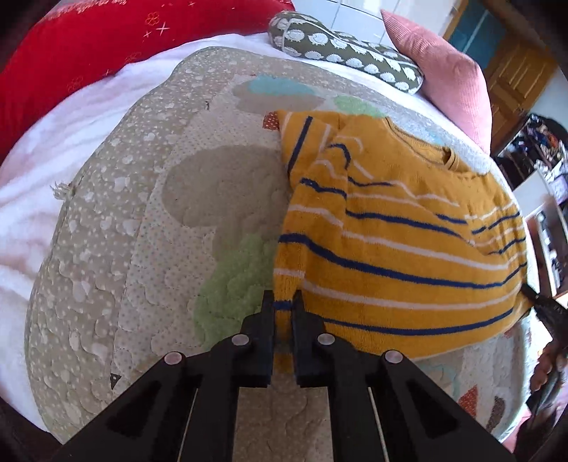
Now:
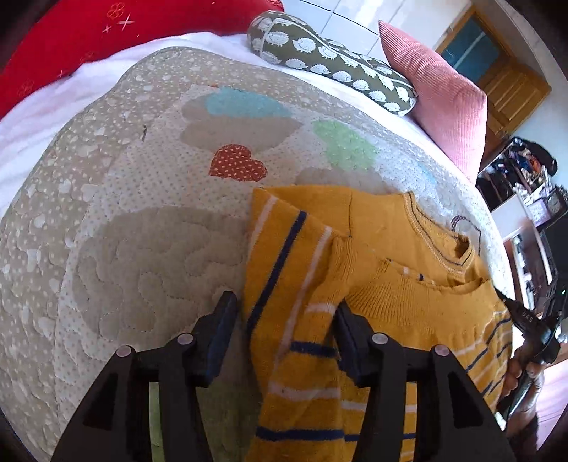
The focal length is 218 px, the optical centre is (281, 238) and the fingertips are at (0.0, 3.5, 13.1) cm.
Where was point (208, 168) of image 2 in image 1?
[262, 124]
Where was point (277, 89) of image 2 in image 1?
[301, 75]
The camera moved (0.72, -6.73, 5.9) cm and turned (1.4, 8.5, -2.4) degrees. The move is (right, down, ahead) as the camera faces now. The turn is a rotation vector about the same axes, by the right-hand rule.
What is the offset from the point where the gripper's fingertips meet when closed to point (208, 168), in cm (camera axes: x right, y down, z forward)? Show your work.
Same point in image 1: (262, 124)
Lens distortion: too large to triangulate
Depth ~ 15.6 cm
Right of the camera ~ -5.6 cm
Down from the camera ~ -5.4 cm
From the fingertips = (right, down, depth) - fingertips = (-5.6, -5.4, 15.6) - (0.0, 3.5, 13.1) = (-5.6, -8.9, 2.5) cm
If I closed now, would that point be between the fingertips? no
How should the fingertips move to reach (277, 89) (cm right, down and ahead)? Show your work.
Same point in image 1: (301, 75)
Lens distortion: too large to triangulate
Depth ~ 24.1 cm
Right of the camera ~ -0.6 cm
Down from the camera ~ -19.9 cm
From the fingertips = (right, down, depth) - fingertips = (-0.6, -19.9, 24.1) - (0.0, 3.5, 13.1) = (-0.6, -23.4, 11.0) cm
If I closed now, would that point be between the fingertips? no
